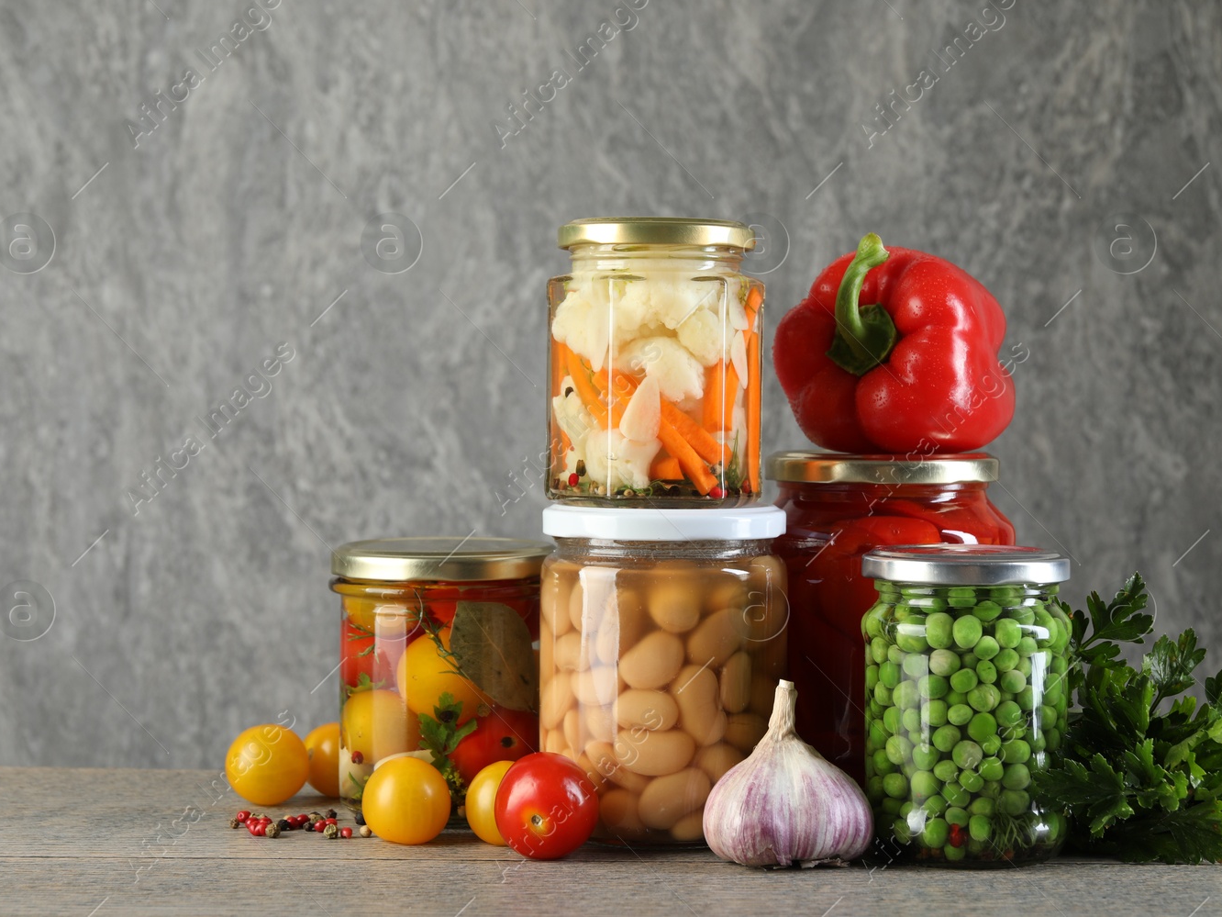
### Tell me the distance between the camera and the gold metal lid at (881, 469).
Depth: 82.7 cm.

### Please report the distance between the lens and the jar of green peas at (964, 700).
Somewhere near 75.3 cm.

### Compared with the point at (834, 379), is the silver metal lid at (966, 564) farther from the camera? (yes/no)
no

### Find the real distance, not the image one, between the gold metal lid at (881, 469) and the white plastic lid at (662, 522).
Best guess: 9.7 cm.

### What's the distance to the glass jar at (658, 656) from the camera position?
I'd say 78.3 cm.

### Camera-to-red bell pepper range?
Its depth is about 85.0 cm.

